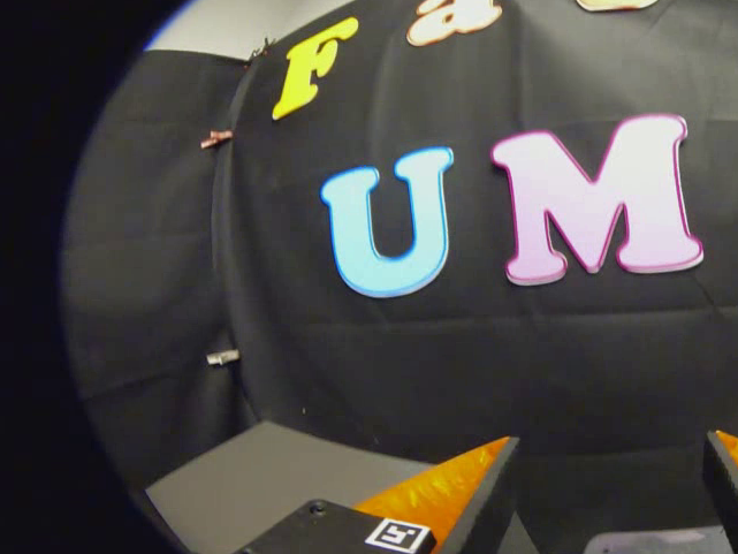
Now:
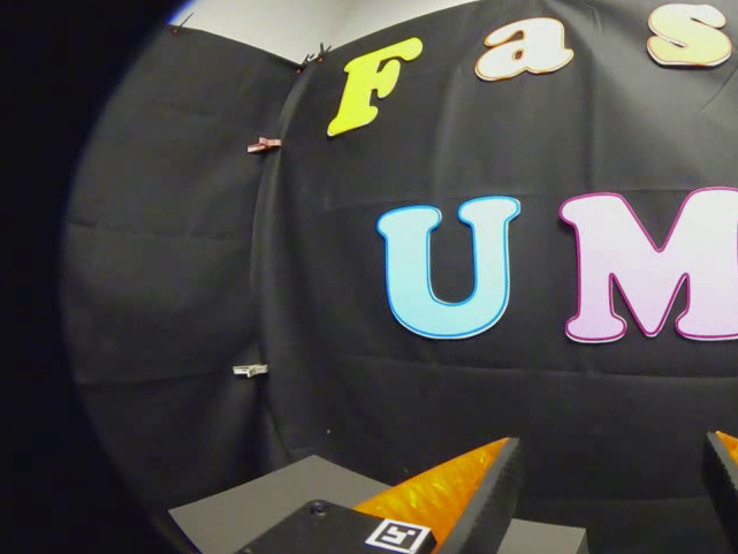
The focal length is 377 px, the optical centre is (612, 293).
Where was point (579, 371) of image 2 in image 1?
[525, 316]
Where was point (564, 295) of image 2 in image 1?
[502, 237]
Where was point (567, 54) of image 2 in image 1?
[495, 11]
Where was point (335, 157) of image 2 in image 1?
[281, 138]
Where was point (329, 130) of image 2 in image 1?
[274, 114]
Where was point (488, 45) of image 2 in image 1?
[420, 14]
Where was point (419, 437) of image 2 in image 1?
[382, 402]
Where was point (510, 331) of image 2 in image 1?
[452, 279]
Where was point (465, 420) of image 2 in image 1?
[421, 380]
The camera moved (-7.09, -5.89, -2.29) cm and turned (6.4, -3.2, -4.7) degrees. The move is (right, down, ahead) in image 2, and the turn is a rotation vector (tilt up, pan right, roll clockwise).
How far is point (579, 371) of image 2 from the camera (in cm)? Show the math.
Same point in image 1: (525, 316)
Lens distortion: too large to triangulate
Estimated depth ~ 72.5 cm
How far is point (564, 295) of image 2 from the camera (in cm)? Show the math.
Same point in image 1: (502, 237)
Lens distortion: too large to triangulate
Estimated depth ~ 72.4 cm
